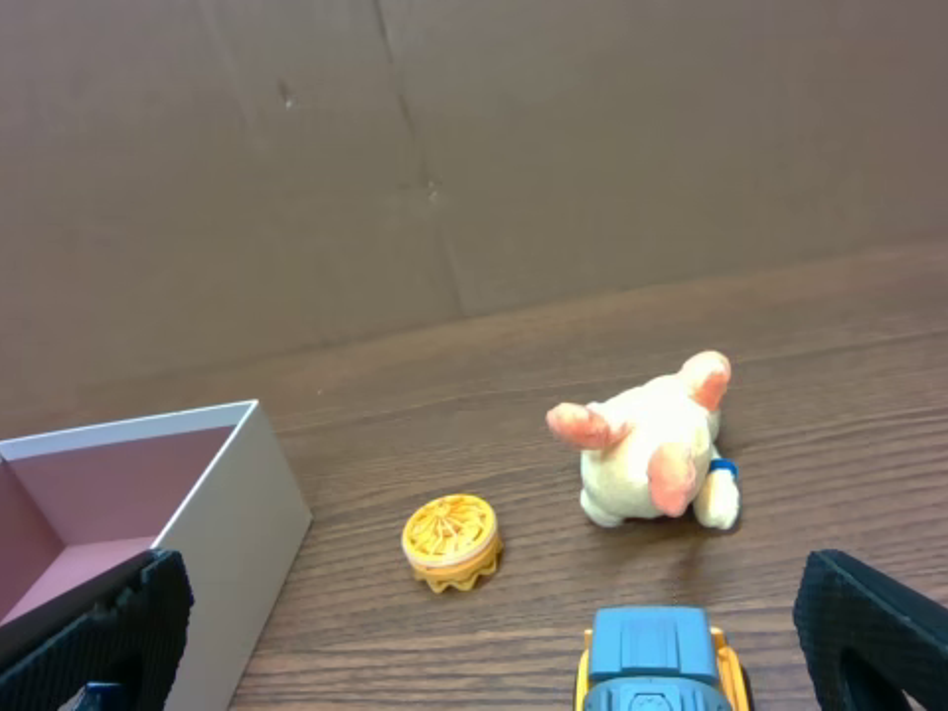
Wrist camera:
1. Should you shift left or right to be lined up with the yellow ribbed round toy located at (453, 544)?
Left
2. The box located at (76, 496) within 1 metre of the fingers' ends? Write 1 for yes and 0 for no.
1
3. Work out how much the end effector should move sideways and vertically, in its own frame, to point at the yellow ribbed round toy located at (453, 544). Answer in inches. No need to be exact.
Left: 1 inch, down: 6 inches
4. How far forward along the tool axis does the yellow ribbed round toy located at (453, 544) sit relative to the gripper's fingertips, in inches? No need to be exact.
7 inches
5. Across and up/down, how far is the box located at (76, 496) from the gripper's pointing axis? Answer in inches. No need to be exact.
Left: 11 inches, down: 8 inches
